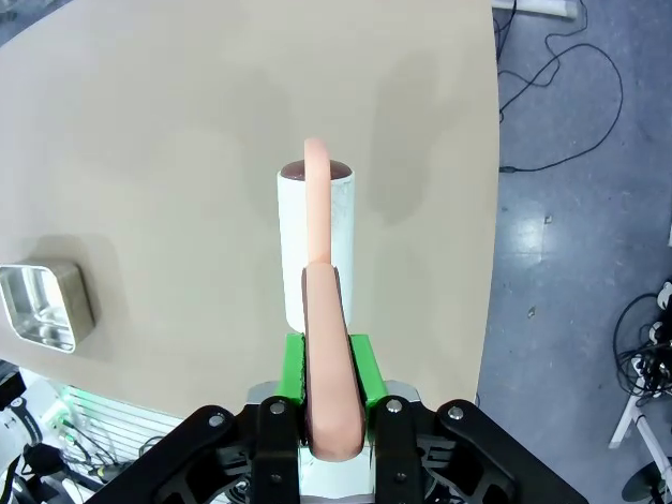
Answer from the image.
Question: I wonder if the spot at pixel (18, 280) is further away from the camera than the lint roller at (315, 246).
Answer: yes

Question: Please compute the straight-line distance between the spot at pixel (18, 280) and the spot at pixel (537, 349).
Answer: 137.6 cm

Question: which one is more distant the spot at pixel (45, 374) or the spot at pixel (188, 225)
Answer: the spot at pixel (45, 374)

